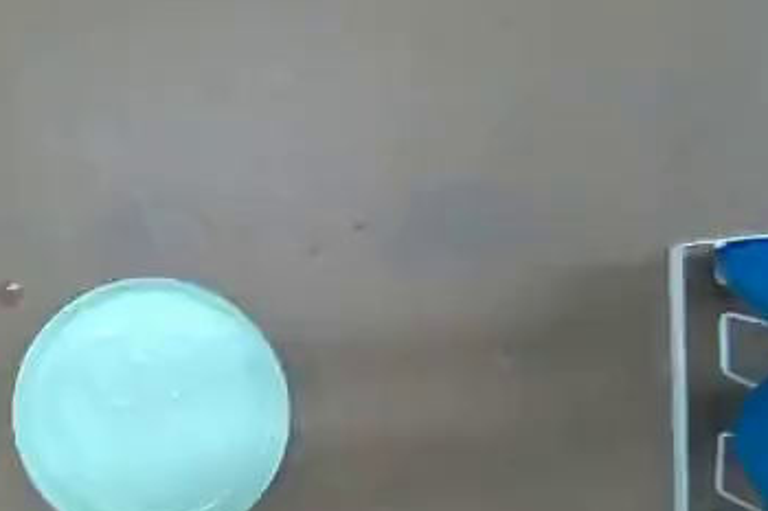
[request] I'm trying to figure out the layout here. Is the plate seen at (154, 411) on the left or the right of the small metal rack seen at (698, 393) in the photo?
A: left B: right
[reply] A
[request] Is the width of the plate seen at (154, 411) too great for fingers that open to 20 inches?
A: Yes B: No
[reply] B
